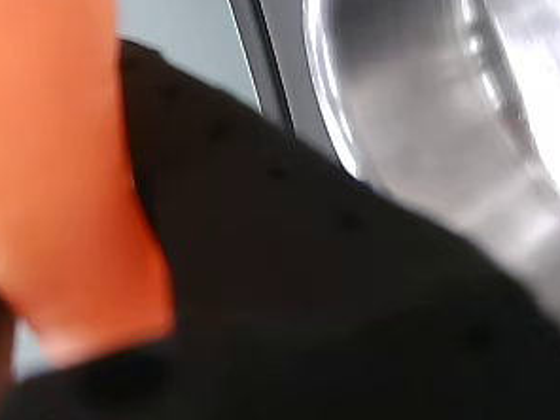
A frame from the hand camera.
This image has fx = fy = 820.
I'd like the distance from the camera to the point at [517, 35]. (Unit: cm) Reply in plain English.
=> The depth of the point at [517, 35] is 37 cm.
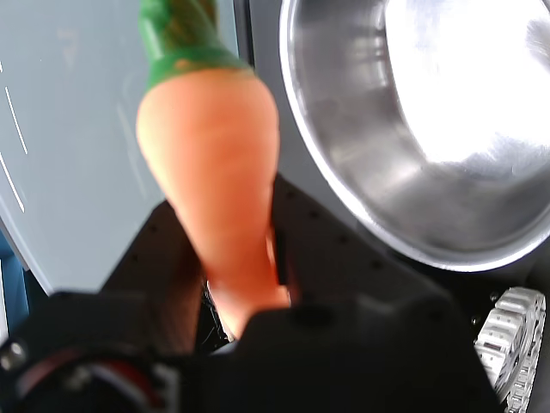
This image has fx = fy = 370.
I'd like the distance from the camera to the point at [326, 136]. (Unit: cm) Reply in plain English.
=> The depth of the point at [326, 136] is 27 cm.
